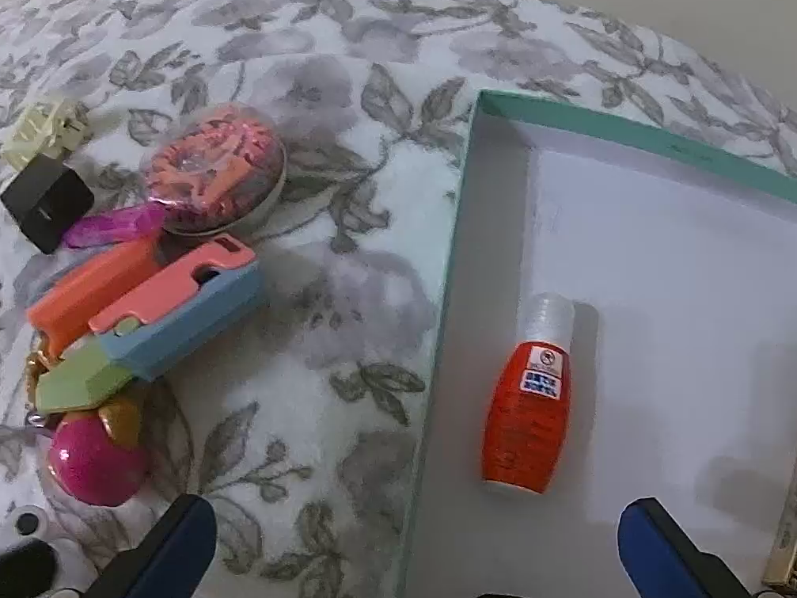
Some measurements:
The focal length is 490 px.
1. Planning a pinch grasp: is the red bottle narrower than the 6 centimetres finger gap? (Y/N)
Y
